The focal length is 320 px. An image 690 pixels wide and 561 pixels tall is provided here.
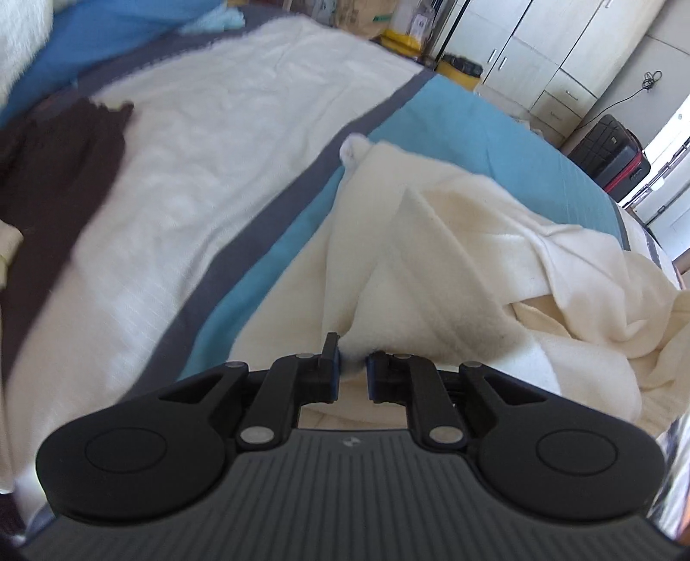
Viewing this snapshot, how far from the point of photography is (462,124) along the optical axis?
47.1 centimetres

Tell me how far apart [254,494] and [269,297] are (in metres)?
0.170

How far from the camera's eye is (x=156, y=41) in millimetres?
359

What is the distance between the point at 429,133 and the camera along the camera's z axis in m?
0.420

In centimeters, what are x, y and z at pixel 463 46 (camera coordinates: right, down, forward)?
(62.2, -122.2, 137.9)

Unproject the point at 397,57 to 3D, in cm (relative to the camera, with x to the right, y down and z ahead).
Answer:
(9.9, -43.7, 55.8)

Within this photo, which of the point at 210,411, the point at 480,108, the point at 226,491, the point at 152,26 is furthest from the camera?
the point at 480,108

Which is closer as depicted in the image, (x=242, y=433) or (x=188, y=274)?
(x=242, y=433)

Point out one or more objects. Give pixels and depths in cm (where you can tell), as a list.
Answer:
- cream fleece garment [453,258]
- dark brown garment [55,171]
- black suitcase [612,146]: 93.8 cm
- bed [224,171]: 27.2 cm
- yellow bin [460,71]: 123.5 cm

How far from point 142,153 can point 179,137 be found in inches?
1.69

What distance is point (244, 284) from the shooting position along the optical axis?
0.220m

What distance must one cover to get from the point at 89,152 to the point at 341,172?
0.261 m

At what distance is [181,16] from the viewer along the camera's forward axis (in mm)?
357

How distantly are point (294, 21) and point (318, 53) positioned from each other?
171 millimetres

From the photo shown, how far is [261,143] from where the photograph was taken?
12.05 inches

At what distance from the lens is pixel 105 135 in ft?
0.774

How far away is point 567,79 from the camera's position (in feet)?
4.304

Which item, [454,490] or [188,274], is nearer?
[454,490]
